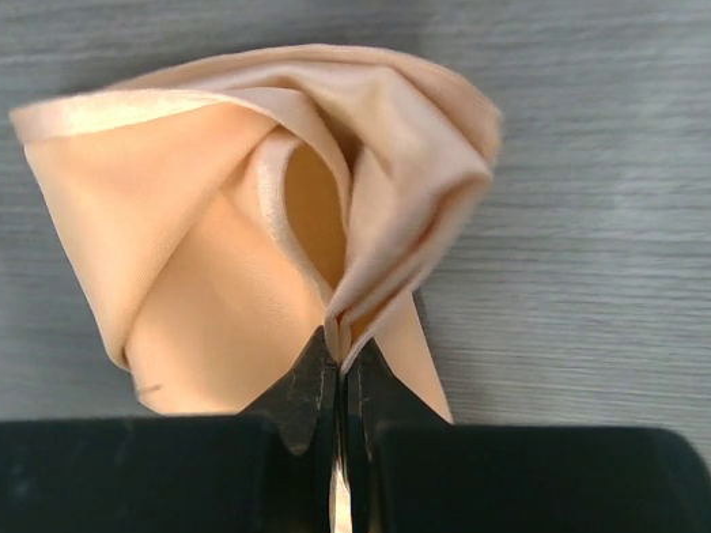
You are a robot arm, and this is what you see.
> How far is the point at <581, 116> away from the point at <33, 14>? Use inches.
5.9
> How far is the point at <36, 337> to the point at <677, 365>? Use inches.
9.0
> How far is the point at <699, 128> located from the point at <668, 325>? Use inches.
2.2
